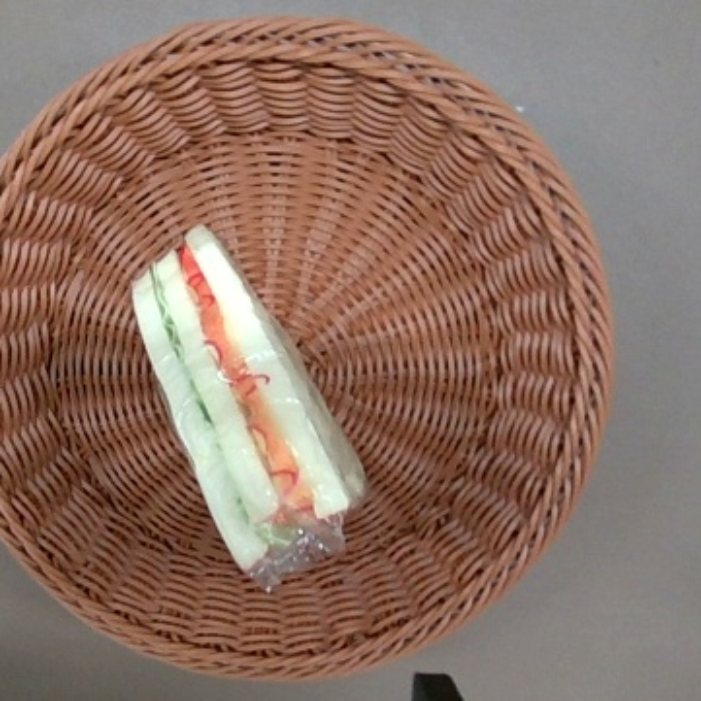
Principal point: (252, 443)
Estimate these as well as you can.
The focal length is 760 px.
Assuming camera axes x forward, y right, z up, what's the position vector of the sandwich with respect to the gripper fingertips, in meters?
Answer: (0.120, 0.009, 0.069)
